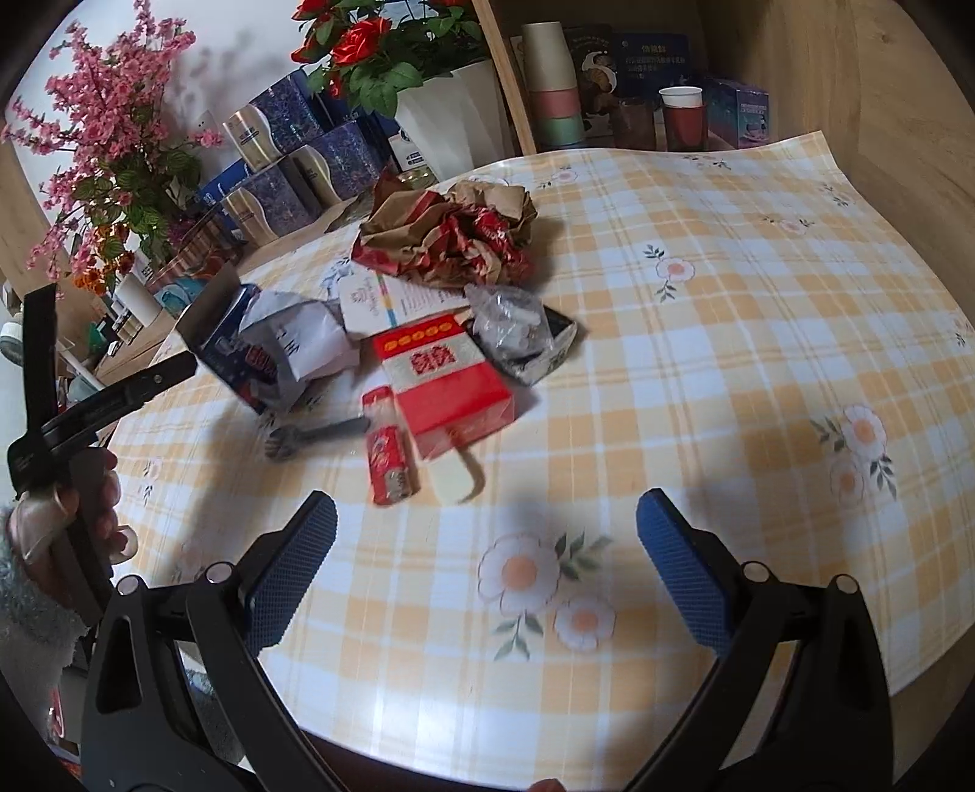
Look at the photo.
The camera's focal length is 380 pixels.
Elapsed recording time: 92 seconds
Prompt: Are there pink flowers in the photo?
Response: Yes, there are pink flowers at the upper left.

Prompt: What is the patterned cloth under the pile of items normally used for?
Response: It is normally used to cover and protect a table.

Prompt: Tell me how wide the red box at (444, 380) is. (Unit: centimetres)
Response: From the image, the width of the red box at (444, 380) is estimated at 6 cm.

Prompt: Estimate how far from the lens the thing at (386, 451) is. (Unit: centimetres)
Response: The thing at (386, 451) appears at a camera distance of 21 cm.

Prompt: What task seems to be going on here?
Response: Someone seems to be using hand-held grippers to tidy or sort a pile of small items and packaging on a table.

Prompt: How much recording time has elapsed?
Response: The elapsed recording time is 92 seconds.

